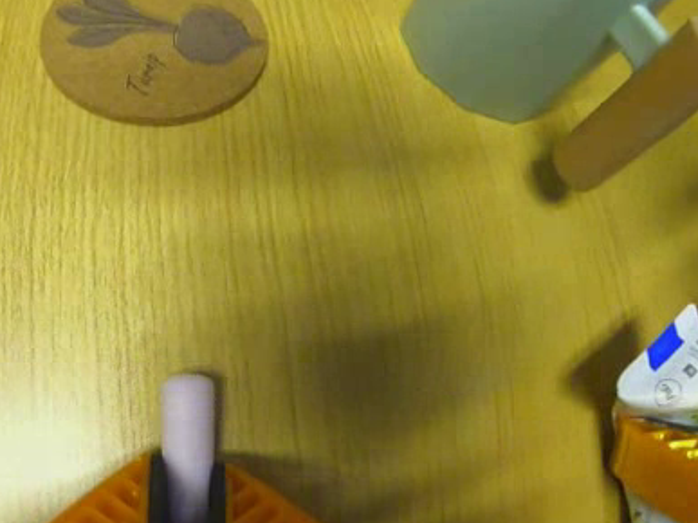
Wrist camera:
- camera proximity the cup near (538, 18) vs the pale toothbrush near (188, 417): The pale toothbrush.
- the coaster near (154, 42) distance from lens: 0.173 m.
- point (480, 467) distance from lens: 0.183 m.
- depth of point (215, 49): 0.184 m.
